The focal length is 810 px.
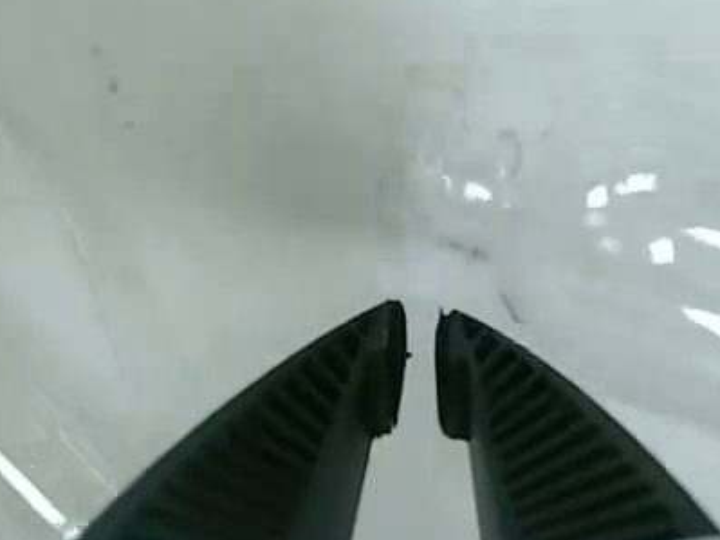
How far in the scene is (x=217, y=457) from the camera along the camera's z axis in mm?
102

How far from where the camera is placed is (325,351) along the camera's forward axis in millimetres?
122

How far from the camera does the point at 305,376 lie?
0.383 feet

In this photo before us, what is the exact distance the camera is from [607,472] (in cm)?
9.5

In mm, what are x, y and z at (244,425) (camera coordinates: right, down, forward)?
(-14, 20, 108)

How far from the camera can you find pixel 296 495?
3.78 inches

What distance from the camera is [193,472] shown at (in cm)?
9.9

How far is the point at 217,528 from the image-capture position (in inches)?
3.58

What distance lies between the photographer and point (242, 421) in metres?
0.108

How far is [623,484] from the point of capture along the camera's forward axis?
0.093m
